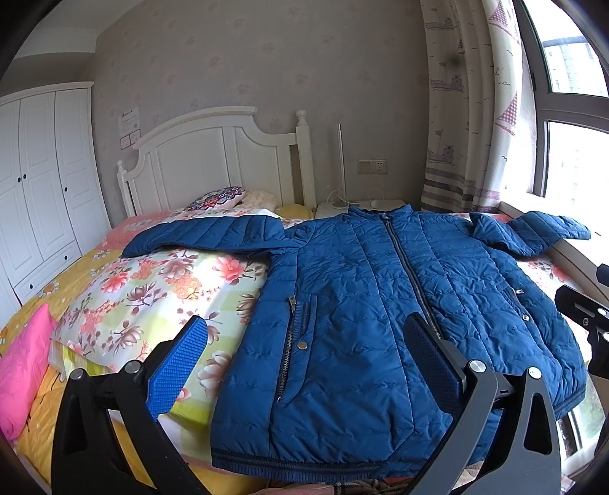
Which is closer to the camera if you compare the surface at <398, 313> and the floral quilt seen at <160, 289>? surface at <398, 313>
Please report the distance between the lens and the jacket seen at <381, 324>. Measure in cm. 28.2
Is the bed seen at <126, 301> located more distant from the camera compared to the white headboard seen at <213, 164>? No
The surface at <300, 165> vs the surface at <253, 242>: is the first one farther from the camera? Yes
